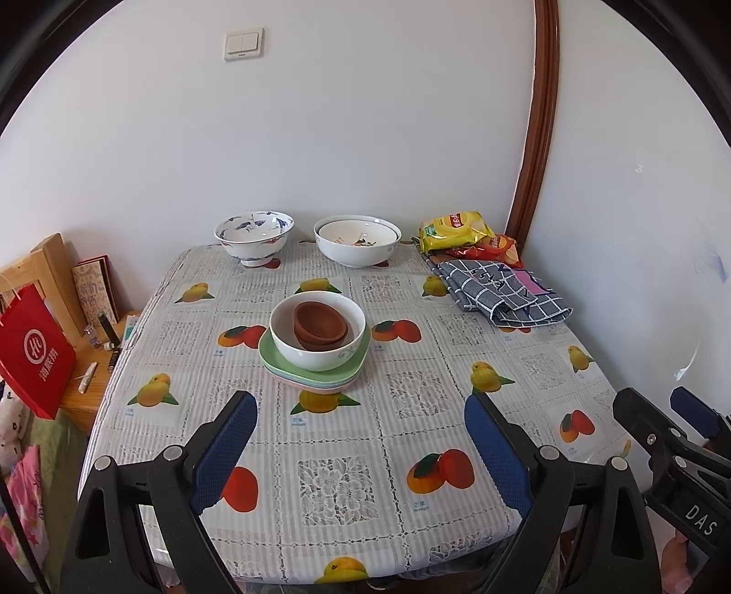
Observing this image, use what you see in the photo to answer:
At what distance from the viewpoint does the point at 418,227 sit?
0.752 metres

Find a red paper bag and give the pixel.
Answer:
(34, 352)

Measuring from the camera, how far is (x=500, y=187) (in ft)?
2.331

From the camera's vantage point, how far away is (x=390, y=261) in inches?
25.32

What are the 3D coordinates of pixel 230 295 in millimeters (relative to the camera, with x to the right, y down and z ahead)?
(-247, -43, 492)

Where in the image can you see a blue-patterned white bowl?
[254,237]

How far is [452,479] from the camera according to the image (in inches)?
10.63

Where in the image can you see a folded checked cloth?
(498, 292)

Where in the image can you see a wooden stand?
(50, 269)

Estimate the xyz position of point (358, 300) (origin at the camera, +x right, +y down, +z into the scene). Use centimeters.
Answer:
(-0.5, -3.2, 51.1)

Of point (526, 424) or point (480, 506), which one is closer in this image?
point (480, 506)

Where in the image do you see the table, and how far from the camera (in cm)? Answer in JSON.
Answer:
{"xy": [347, 457], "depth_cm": 28.6}

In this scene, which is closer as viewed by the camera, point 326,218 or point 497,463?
point 497,463

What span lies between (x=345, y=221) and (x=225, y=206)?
1.016 ft

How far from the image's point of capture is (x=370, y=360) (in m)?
0.404

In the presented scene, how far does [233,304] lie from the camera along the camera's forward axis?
473 millimetres

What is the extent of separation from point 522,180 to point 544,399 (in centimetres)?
66.7

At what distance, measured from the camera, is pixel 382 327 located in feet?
1.514

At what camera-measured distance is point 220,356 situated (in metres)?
0.380

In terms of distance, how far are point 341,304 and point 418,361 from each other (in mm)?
141

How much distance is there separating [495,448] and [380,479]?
229 mm

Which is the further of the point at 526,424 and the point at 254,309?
the point at 254,309
